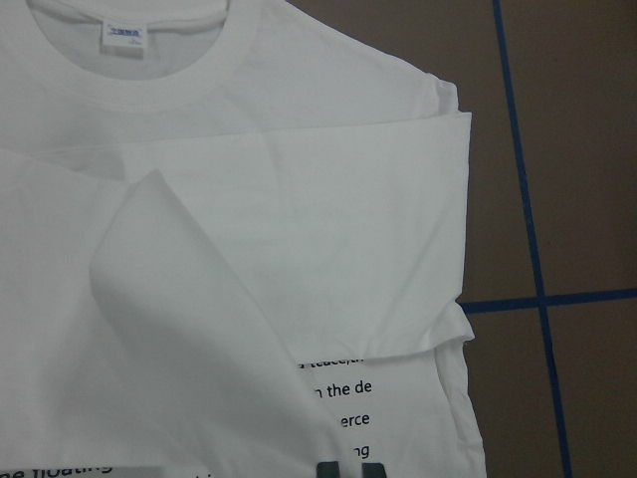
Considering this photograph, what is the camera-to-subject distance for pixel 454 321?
37.6 cm

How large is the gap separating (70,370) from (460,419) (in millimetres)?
286

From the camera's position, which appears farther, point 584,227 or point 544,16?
point 544,16

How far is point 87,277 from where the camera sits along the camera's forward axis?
29.5cm

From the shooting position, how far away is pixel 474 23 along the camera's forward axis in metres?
0.471

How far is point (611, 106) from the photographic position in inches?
20.68

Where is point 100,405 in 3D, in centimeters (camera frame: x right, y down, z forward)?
(-13.3, 10.0, 28.2)

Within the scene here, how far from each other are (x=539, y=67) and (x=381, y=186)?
0.824 feet

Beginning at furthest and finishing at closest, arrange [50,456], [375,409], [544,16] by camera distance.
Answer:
[544,16], [375,409], [50,456]

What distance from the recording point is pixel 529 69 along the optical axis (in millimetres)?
487

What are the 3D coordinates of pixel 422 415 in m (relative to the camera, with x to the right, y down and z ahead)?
(0.081, 0.136, 0.361)

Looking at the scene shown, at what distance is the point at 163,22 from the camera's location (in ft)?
1.151

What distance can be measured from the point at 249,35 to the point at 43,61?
0.152 metres

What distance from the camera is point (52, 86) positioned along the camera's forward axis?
1.022 feet

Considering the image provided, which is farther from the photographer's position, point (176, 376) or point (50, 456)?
point (50, 456)

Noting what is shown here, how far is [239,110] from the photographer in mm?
360

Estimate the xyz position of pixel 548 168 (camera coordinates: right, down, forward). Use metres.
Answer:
(0.234, -0.074, 0.470)

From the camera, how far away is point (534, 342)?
16.62 inches

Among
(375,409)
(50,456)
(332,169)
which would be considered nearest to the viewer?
(50,456)

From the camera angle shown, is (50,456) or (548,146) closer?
(50,456)

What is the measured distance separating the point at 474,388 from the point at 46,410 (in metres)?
0.315

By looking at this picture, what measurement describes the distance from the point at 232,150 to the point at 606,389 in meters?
0.413

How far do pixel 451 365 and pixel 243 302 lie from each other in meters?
0.216
